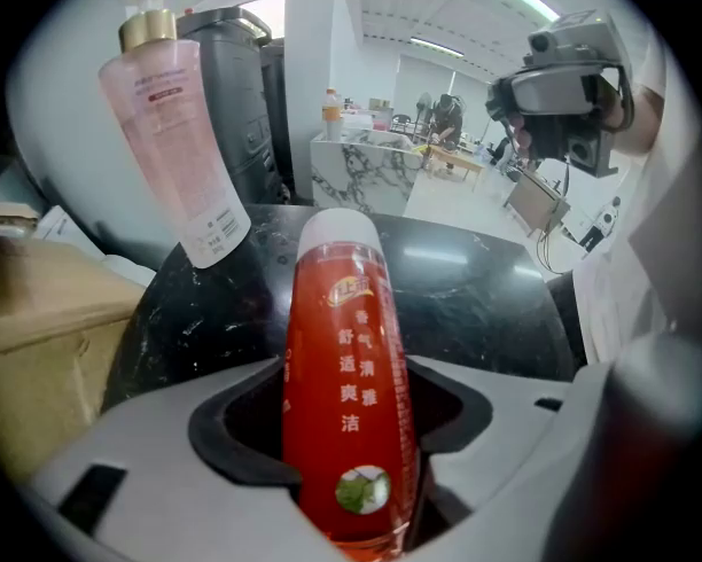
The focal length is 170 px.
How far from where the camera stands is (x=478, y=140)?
2.740m

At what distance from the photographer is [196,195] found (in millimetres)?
97

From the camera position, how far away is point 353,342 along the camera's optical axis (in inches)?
2.95

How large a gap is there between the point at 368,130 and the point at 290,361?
1.187m

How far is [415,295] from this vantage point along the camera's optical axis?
14.7 centimetres

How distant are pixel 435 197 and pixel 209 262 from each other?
2451mm

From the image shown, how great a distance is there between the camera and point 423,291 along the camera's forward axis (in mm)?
150

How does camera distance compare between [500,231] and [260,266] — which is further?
[500,231]

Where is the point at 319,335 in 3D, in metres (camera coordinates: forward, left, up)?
(0.077, 0.014, -0.025)

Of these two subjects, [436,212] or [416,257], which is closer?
[416,257]

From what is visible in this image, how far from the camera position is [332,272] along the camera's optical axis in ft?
0.308

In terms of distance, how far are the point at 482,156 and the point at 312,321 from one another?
16.219 feet

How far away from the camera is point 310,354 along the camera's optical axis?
0.074 meters

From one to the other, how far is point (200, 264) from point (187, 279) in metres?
0.022

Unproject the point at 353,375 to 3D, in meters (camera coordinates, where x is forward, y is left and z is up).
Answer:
(0.068, -0.001, -0.040)

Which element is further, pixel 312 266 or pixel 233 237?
pixel 233 237

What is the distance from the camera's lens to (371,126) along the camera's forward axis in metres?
1.028

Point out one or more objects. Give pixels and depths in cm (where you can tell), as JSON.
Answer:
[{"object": "pink bottle", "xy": [179, 146]}, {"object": "red bottle", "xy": [345, 375], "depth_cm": 6.7}]
